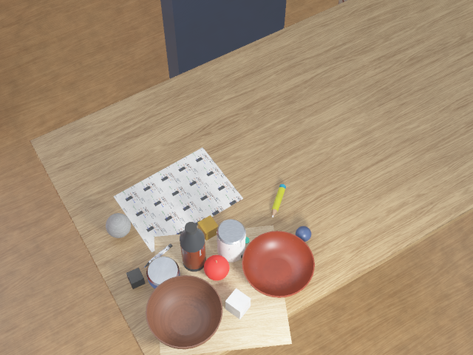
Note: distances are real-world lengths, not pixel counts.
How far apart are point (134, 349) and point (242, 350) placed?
1.353ft

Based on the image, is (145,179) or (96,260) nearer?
(96,260)

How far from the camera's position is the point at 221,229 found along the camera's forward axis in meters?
1.799

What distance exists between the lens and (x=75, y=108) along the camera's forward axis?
3.321 m

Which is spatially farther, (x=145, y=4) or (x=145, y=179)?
(x=145, y=4)

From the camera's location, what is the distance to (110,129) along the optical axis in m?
2.101

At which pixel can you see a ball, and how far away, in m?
[304, 233], 1.872 m

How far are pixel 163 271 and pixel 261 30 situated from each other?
157.1 cm

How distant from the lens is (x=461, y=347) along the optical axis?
2.711 m

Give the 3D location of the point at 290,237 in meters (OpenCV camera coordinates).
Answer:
(0.143, 0.159, 1.865)

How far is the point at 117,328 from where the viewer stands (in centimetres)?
274.7

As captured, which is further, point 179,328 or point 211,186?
point 211,186

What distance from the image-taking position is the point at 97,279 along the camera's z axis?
285.6 cm

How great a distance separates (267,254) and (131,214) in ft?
1.289

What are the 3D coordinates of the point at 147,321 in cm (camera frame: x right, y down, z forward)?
(-21.5, 34.7, 170.7)

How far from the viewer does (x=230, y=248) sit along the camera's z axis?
1.796 m

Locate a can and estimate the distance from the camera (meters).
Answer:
(231, 239), 1.783 meters

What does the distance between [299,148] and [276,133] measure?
8.6 cm

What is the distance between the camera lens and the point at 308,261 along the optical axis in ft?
6.037
